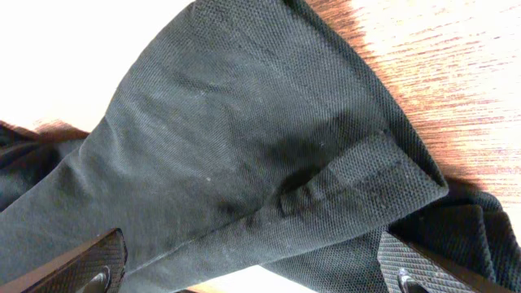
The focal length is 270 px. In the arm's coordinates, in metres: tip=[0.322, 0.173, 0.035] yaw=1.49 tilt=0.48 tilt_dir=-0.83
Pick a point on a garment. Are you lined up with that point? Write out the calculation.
Garment: pixel (252, 162)
Spot straight below the gripper: (268, 213)
Offset right in the image ≈ -0.015 m
Offset up in the image ≈ 0.003 m
Image right, in the arm's axes = (cos(yaw), sin(yaw)) = (cos(1.49), sin(1.49)) = (0.081, 0.997)
Image up, in the arm's axes = (-sin(yaw), cos(yaw)) = (-0.997, 0.081)
Move = offset right * image right + offset up * image up = -0.015 * (0.081, 0.997) + 0.003 * (-0.997, 0.081) = (-0.004, -0.015) m
Target = tip + move = (0.322, 0.173) + (-0.004, -0.015) = (0.318, 0.158) m
Distance to move = sqrt((-0.004)^2 + (-0.015)^2) = 0.016 m
Lined up (within 0.02 m)? 0.016 < 0.02, so yes
